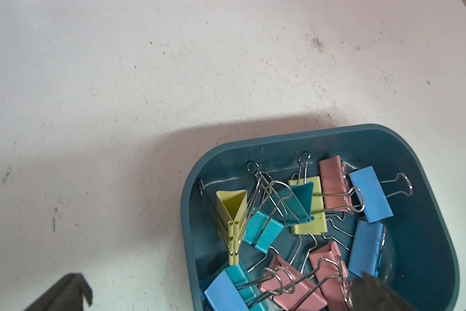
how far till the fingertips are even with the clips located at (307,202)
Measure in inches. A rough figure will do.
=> roughly 5 inches
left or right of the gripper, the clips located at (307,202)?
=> right
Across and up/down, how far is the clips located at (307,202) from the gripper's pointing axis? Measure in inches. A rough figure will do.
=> right by 3 inches, down by 3 inches
